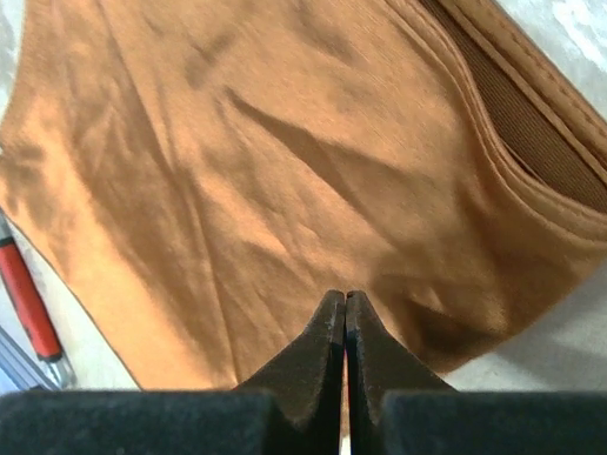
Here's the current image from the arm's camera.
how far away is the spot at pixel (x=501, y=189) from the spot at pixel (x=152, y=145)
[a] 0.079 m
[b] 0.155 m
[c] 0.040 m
[b]

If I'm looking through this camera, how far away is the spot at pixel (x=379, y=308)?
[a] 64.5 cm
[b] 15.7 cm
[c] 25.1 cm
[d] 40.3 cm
[b]

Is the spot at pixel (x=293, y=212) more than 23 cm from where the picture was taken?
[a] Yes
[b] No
[b]

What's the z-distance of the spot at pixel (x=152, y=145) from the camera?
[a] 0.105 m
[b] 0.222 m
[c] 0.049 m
[b]

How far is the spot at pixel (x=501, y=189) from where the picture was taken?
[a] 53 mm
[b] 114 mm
[b]

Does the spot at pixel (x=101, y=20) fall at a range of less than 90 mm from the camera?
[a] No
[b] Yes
[a]

